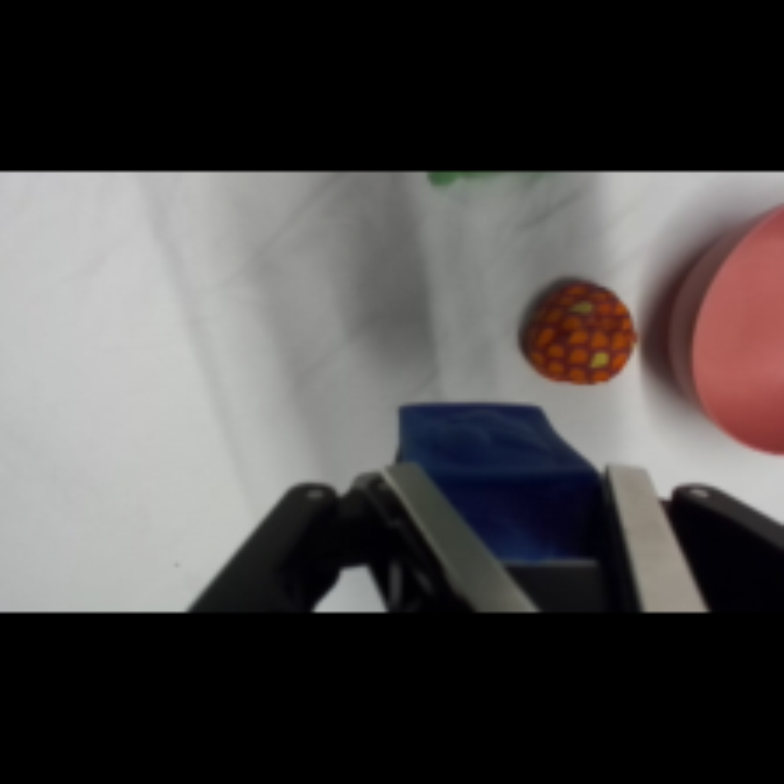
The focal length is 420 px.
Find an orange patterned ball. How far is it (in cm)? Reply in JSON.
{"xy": [582, 337], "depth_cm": 27.7}
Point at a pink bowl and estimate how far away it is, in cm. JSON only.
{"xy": [729, 316], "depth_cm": 32.5}
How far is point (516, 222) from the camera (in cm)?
30.7
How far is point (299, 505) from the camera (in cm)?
10.3
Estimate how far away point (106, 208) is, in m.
0.30
